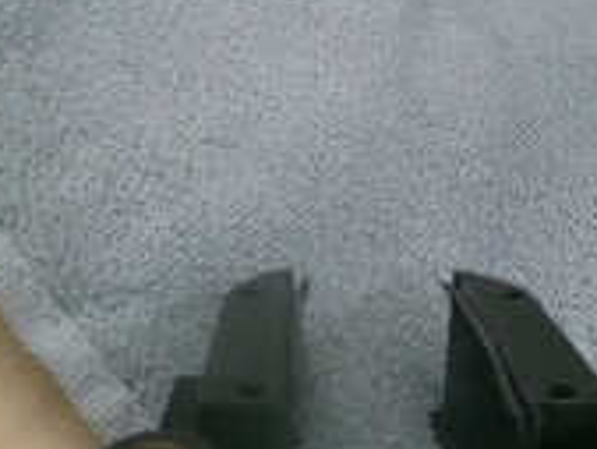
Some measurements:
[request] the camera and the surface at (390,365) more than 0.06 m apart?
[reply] Yes.
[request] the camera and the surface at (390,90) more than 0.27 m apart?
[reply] No.
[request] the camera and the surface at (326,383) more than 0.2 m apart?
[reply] No.
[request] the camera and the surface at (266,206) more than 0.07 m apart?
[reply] Yes.
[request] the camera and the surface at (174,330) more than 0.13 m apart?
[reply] No.
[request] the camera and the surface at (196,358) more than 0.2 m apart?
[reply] No.
